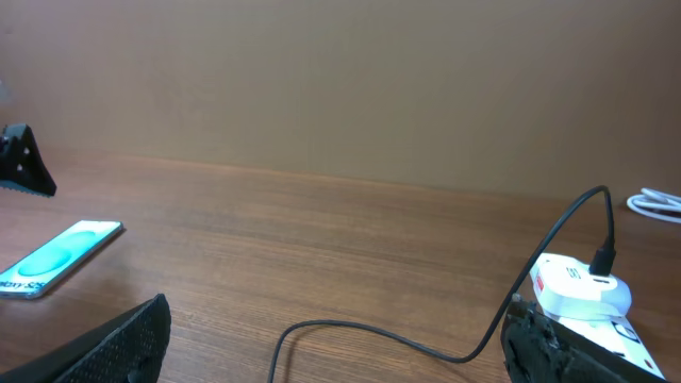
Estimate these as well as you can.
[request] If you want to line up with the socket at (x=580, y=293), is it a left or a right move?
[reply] Right
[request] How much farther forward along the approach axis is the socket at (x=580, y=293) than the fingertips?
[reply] 16.0 cm
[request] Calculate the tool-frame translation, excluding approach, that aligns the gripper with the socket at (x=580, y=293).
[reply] Right by 20.8 cm; down by 13.1 cm
